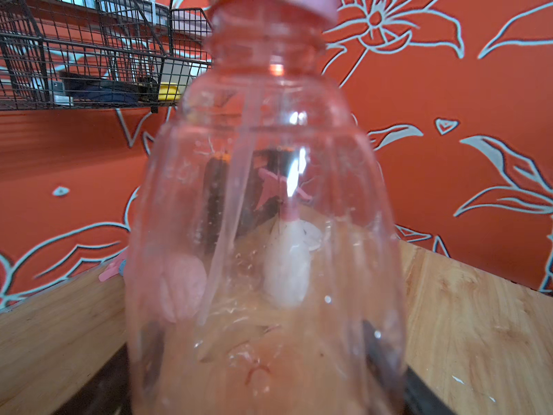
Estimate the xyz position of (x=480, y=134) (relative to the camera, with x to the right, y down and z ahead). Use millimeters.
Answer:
(425, -143, 508)

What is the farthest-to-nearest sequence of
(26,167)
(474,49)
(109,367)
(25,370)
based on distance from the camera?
(474,49) → (26,167) → (25,370) → (109,367)

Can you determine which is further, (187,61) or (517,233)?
(517,233)

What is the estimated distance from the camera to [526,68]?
44.5 cm

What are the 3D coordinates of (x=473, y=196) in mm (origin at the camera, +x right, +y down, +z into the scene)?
(440, -25, 549)

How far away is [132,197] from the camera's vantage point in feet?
1.475

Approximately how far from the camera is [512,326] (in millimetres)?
393

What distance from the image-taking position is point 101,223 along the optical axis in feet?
1.355

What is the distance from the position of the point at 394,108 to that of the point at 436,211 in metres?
0.258

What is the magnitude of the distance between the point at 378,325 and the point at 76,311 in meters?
0.403

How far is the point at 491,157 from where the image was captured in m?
0.510

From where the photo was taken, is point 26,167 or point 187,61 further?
point 26,167

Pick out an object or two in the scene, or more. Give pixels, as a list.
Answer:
- thin clear dip tube [232, 215]
- cream-white bottle [286, 266]

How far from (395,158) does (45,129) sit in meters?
0.705

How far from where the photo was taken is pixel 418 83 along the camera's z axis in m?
0.539

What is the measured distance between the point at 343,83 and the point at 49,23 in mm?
595

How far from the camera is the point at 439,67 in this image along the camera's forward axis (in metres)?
0.510

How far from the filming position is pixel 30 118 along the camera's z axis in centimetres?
29.8
